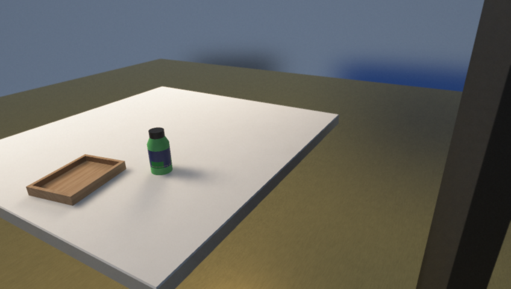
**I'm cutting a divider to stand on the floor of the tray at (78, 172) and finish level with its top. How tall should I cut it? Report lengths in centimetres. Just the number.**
1.2

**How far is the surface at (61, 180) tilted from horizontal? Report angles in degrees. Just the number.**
0

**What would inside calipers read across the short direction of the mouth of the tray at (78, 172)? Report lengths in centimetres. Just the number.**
9.1

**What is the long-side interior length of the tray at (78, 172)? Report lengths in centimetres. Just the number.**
12.8

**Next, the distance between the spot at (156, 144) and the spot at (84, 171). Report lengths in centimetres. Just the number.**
16.8

